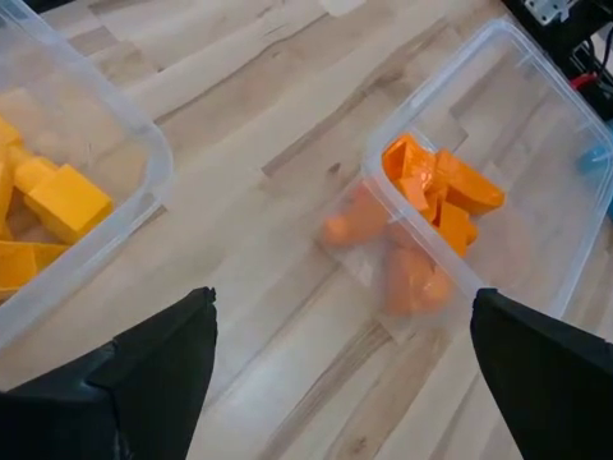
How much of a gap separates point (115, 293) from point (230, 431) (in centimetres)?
14.1

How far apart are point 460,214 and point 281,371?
0.249 meters

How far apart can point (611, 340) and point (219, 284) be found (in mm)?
505

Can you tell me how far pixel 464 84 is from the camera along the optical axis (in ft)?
1.849

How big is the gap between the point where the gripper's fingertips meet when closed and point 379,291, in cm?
31.4

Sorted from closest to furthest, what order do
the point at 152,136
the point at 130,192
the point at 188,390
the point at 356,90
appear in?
the point at 188,390 < the point at 152,136 < the point at 130,192 < the point at 356,90

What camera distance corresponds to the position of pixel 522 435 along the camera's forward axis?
8.4cm

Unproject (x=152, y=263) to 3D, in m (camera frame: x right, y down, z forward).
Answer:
(-0.127, 0.028, 0.340)

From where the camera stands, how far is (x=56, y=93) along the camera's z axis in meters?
0.351

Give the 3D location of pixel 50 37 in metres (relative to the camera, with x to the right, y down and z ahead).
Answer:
(-0.130, -0.097, 0.209)

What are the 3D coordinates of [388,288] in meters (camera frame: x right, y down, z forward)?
(0.084, 0.059, 0.419)

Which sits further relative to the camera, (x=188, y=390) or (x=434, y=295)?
(x=434, y=295)

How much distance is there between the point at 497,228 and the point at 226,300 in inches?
13.56

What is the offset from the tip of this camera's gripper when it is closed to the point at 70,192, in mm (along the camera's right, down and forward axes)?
(-165, -45, 161)

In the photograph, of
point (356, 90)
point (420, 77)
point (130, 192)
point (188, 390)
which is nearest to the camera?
point (188, 390)

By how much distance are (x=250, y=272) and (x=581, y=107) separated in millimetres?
349

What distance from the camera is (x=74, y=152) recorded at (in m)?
0.343

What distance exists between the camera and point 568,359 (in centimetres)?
7.0

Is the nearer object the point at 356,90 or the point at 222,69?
the point at 222,69

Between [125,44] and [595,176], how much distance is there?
47.0 cm

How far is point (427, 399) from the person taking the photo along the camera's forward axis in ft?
1.306

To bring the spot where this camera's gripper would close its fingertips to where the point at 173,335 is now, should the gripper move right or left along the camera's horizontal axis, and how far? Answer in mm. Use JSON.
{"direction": "left", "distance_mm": 35}

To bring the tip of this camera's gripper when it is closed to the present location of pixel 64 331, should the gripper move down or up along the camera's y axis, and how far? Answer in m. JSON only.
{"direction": "down", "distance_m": 0.055}

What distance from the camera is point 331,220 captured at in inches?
16.20

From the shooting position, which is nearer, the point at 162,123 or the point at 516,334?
the point at 516,334

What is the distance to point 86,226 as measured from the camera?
0.270m

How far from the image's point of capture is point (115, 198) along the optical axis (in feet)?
1.129
